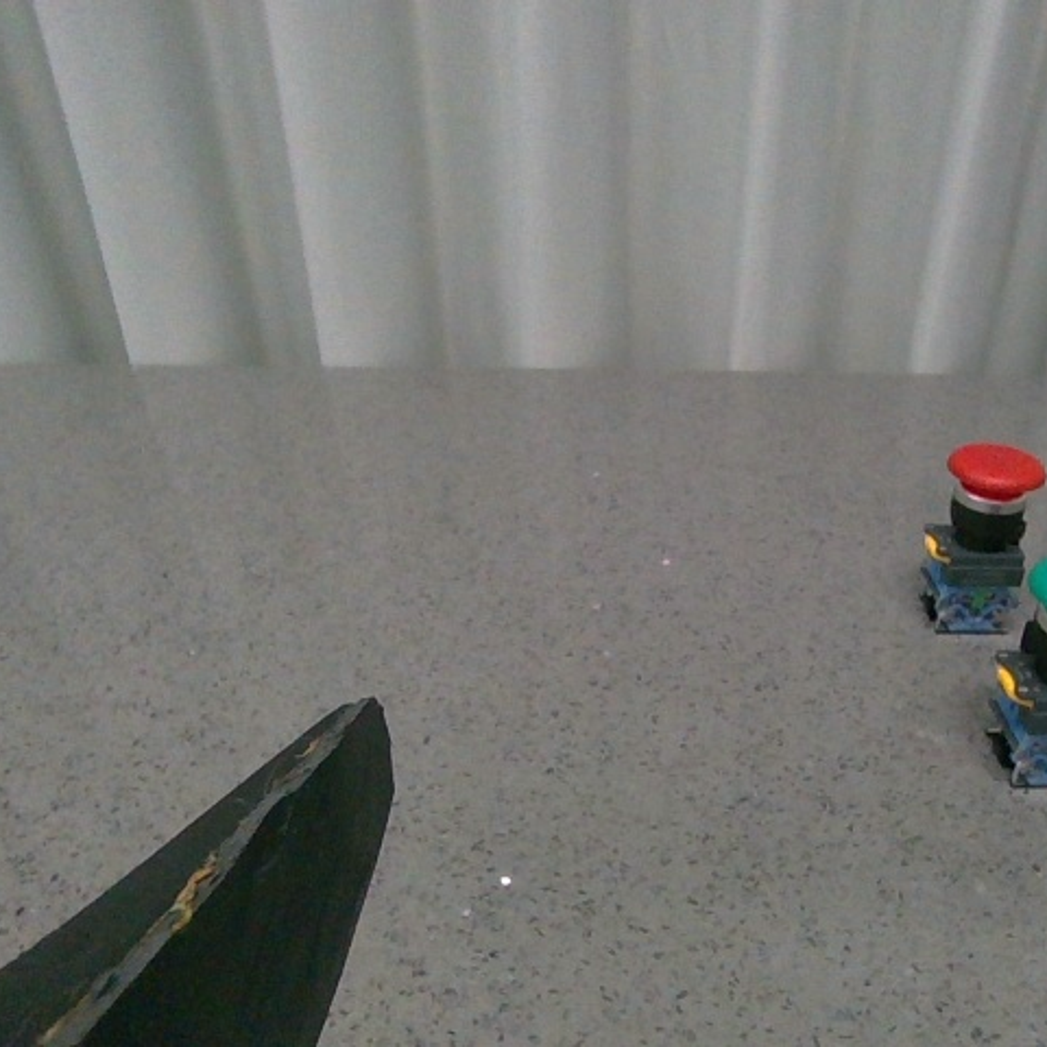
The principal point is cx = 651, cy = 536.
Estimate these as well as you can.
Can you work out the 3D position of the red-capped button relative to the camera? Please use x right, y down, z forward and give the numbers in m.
(0.136, -0.026, 0.346)
